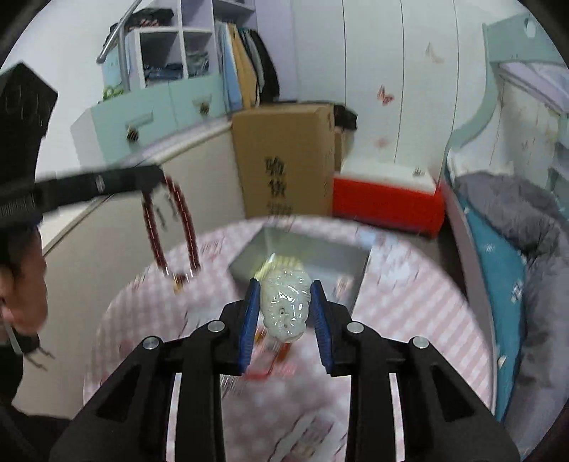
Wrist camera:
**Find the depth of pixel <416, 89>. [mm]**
1008 millimetres.

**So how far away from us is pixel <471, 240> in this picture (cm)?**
73.2 centimetres.

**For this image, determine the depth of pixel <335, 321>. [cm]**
8.5 centimetres.

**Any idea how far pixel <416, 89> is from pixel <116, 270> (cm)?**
183.1 centimetres.

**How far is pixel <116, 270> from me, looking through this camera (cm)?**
58.0 centimetres.

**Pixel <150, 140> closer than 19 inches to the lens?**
No.

